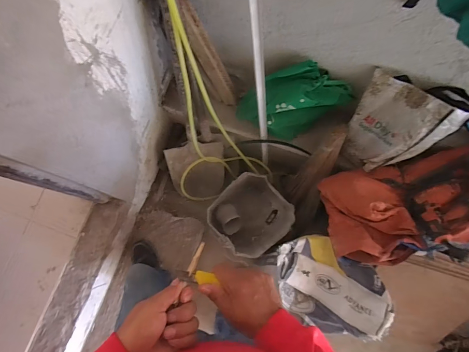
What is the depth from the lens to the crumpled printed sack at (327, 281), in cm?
98.6
